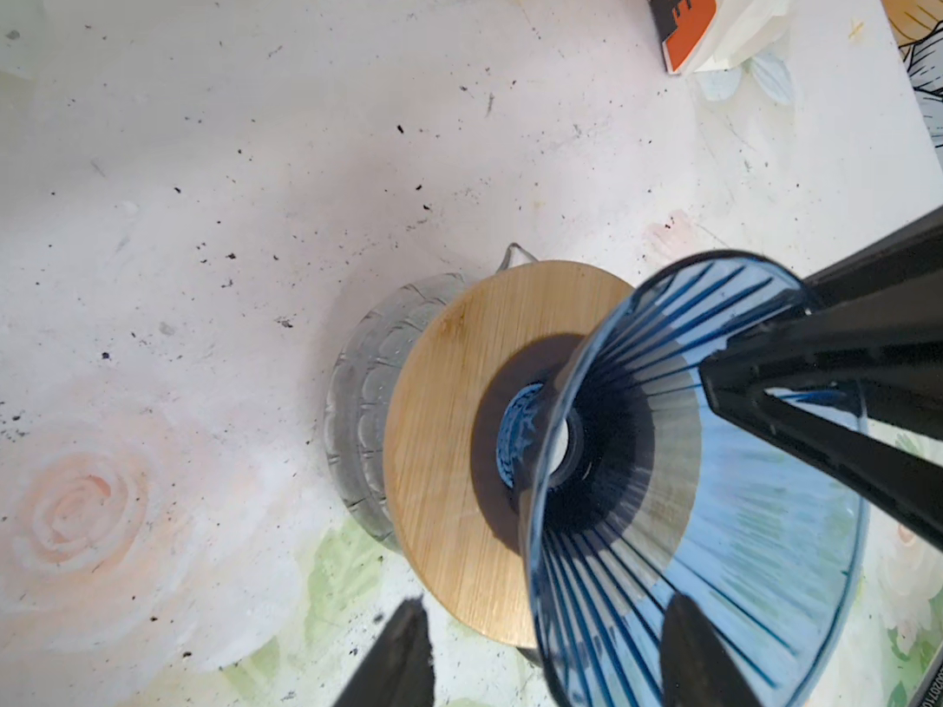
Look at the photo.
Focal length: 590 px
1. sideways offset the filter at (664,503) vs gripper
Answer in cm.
3.4 to the right
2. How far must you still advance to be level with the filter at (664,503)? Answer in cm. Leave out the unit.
6.2
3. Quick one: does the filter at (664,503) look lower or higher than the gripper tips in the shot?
higher
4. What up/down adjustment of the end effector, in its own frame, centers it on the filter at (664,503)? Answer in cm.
3.4 down
